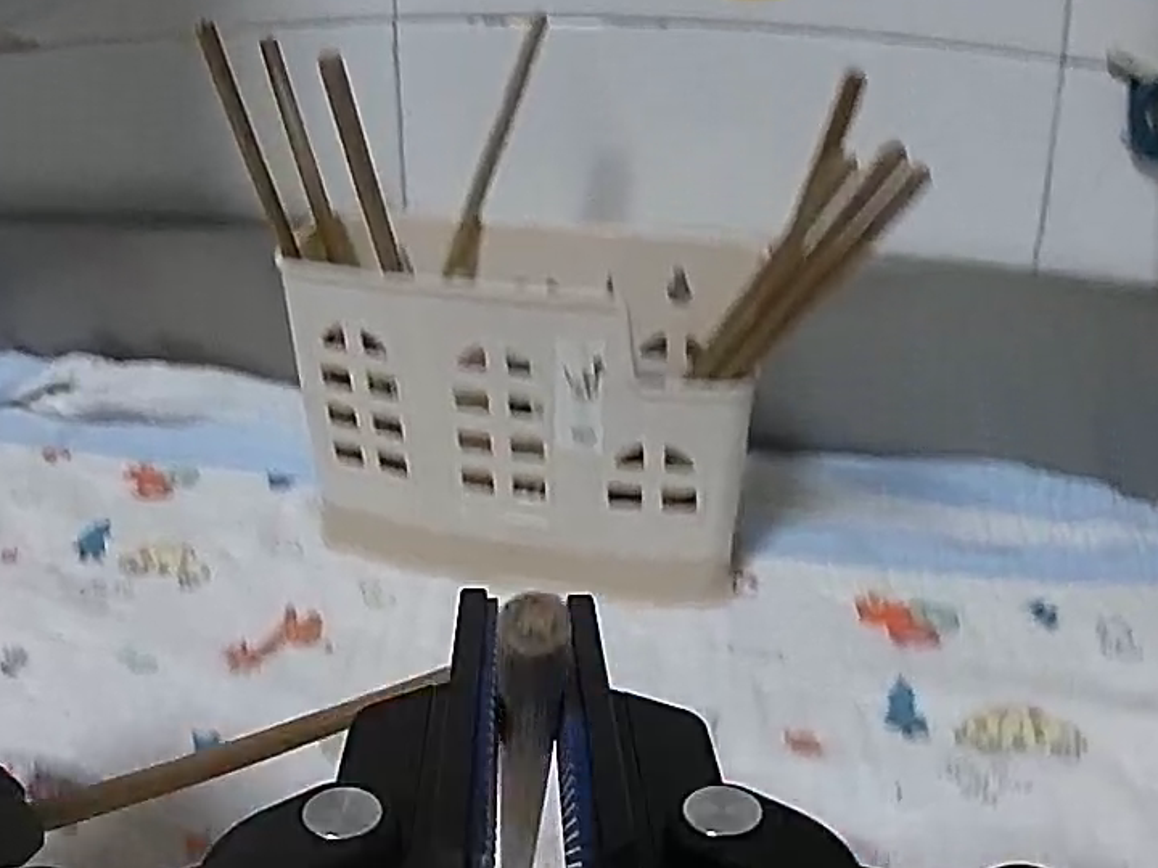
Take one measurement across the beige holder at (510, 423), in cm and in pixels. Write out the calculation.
True span ≈ 18.7 cm
Edge pixels: (303, 390), (747, 424)
Apparent span = √((747 − 303)² + (424 − 390)²) = 445 px
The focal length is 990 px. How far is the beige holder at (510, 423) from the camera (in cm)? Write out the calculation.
Depth = focal length × true span ÷ apparent span = 990 × 18.7 ÷ 445 = 41.6 cm
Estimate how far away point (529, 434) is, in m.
0.394
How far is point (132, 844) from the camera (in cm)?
30.1
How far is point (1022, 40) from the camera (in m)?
0.407
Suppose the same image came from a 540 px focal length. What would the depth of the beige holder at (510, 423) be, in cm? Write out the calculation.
Depth = focal length × true span ÷ apparent span = 540 × 18.7 ÷ 445 = 22.7 cm
